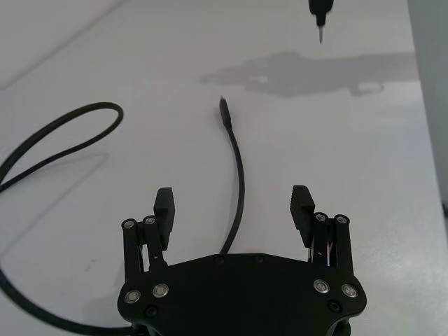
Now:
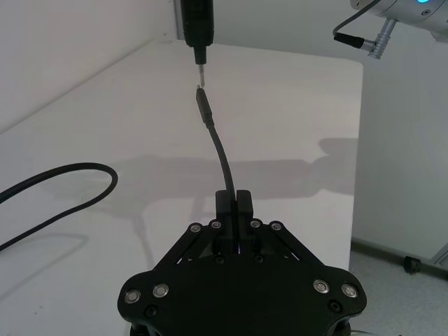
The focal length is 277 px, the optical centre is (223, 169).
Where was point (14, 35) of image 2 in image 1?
out of view
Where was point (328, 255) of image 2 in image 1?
[410, 177]
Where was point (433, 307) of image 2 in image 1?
out of view
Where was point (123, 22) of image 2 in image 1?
out of view
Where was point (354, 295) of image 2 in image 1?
on the gripper
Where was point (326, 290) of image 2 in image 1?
on the gripper
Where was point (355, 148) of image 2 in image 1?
[412, 67]
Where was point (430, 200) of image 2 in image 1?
out of view
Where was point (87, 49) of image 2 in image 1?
out of view
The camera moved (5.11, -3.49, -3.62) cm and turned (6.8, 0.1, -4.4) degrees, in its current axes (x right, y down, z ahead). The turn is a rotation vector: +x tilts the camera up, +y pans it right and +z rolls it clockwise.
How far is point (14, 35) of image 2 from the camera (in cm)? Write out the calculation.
Match in image 1: out of view, so can't triangulate
Depth ≈ 42.0 cm
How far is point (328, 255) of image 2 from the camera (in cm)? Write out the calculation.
Match in image 1: (410, 177)
Lens distortion: small
With the camera's turn undone = (410, 177) rotated by (-6.8, -0.1, 4.4) degrees = (409, 225)
Parallax in x = 409 − 328 = 81 px
Pixels from centre = 409 − 223 = 186 px
Depth = (focal length × move right − pixels from centre × move ahead) ÷ parallax = (277 × 5.11 − 186 × (-3.62)) ÷ 81 = (1415.47 − (-673.32)) ÷ 81 = 2088.79 ÷ 81 = 25.8 cm
